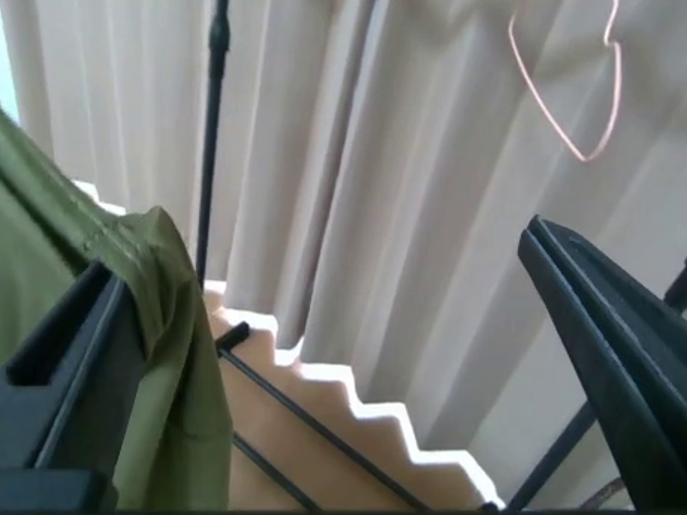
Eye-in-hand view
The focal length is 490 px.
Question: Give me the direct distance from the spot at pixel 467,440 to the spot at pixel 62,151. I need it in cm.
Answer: 133.2 cm

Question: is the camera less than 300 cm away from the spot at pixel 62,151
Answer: yep

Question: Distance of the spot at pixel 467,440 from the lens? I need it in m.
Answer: 1.109 m

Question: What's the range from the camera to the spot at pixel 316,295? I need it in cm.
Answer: 109.6 cm

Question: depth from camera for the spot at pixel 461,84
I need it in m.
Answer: 0.743 m

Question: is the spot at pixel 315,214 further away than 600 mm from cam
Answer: yep

